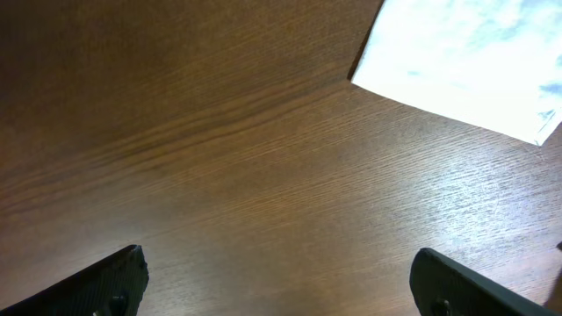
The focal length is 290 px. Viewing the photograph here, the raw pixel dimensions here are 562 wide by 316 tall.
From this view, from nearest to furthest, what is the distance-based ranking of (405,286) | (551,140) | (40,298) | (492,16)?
(40,298) → (492,16) → (551,140) → (405,286)

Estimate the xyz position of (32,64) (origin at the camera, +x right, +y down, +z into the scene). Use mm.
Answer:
(-223, -84, 256)

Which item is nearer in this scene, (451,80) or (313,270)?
(451,80)

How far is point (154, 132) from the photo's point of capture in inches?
10.54

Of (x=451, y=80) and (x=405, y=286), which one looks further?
(x=405, y=286)

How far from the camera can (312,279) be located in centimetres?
30.5

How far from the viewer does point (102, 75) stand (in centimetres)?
25.5

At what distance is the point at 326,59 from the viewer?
0.783ft

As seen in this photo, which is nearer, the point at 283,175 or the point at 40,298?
the point at 40,298

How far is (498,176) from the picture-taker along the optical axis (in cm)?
25.9

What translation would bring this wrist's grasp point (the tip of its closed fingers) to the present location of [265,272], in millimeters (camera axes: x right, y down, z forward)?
(-14, 90, 212)

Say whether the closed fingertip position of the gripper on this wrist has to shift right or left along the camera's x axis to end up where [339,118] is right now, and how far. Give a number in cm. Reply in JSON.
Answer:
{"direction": "right", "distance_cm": 5.4}

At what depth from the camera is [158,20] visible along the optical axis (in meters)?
0.238

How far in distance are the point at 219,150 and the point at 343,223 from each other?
14.1cm

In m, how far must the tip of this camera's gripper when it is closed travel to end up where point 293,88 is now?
0.180

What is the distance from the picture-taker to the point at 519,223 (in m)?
0.271

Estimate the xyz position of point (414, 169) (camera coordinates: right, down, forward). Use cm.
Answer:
(12.6, 1.2, 26.2)

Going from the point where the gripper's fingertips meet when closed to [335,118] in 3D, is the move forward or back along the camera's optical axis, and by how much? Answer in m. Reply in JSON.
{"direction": "forward", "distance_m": 0.158}

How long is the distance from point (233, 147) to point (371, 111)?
0.421 ft

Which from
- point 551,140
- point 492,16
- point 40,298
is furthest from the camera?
point 551,140

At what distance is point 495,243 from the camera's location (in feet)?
0.914

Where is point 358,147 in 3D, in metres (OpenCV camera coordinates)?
(0.073, -0.008, 0.260)

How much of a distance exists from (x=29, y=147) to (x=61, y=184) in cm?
4.6

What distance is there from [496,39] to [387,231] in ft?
0.619

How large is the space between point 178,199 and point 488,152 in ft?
0.967

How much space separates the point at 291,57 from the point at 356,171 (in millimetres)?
118

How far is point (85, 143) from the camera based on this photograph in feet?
0.904
